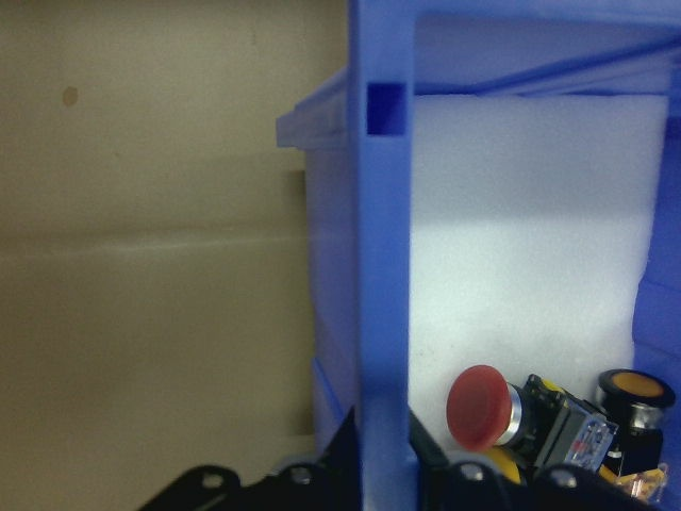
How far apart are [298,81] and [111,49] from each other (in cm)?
9.6

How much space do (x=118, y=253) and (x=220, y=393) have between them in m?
0.095

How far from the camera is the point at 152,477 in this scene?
276mm

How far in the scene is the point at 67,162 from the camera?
0.255 meters

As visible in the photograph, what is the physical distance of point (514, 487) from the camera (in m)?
0.110

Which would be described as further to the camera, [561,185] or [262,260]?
[262,260]

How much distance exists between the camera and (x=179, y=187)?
264mm

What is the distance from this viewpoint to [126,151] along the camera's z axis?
0.850ft

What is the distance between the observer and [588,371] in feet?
0.837

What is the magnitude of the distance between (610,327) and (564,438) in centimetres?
6.8

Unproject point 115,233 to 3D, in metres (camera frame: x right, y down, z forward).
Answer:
(-0.122, -0.011, 0.262)

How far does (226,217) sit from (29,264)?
4.09 inches

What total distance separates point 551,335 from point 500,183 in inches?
3.24

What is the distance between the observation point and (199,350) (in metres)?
0.273

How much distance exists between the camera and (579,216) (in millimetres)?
238

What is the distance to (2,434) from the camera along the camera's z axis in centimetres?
26.2

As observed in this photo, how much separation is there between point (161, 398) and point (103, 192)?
0.116 m

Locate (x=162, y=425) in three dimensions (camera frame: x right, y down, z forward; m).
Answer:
(-0.102, 0.095, 0.274)

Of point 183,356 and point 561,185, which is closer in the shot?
point 561,185

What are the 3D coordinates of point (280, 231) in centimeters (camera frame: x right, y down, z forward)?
(-3.6, -1.3, 27.3)
